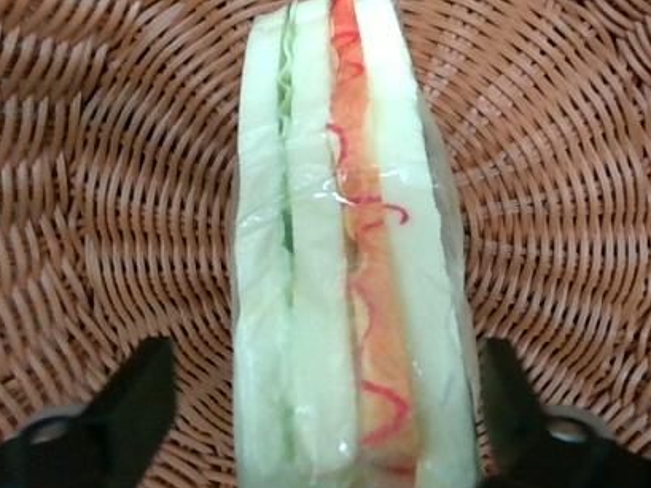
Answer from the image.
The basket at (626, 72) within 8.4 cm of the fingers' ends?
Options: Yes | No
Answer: No
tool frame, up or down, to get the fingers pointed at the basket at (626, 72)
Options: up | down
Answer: up
